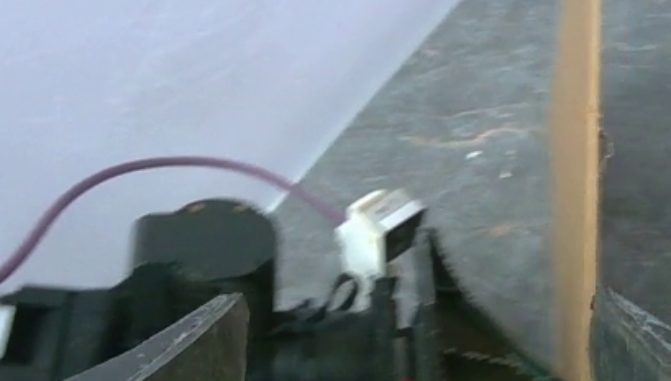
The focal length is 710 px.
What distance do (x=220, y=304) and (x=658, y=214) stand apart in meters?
0.416

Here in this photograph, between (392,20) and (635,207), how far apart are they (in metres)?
0.449

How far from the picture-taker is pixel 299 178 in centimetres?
77.5

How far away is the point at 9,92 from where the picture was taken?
68.8 cm

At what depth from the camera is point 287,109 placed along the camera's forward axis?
32.56 inches

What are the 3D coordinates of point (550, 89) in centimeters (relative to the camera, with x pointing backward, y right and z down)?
(-61.8, 19.2, -9.0)

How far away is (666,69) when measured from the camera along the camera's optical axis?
547 millimetres

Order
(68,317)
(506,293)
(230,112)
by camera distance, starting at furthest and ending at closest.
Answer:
(230,112) > (506,293) > (68,317)

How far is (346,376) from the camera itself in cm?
37.0

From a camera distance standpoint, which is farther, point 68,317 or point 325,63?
point 325,63

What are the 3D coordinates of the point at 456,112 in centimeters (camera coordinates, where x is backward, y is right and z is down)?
(-67.9, 11.8, -7.5)

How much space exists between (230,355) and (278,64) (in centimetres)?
68.9

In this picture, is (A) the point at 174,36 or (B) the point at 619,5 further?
(A) the point at 174,36

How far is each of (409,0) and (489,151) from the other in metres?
0.311

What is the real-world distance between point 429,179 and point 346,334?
290mm

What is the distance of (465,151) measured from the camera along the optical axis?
63.7cm

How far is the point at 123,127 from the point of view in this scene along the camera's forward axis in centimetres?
74.6

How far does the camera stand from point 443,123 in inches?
26.75

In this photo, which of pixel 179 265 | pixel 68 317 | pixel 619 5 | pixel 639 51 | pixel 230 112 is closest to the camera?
pixel 179 265

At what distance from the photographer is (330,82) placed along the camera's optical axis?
2.761 feet

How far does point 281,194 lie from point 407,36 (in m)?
0.254

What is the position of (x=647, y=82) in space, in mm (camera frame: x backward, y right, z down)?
(-552, 252, -88)

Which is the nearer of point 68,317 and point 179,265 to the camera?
point 179,265
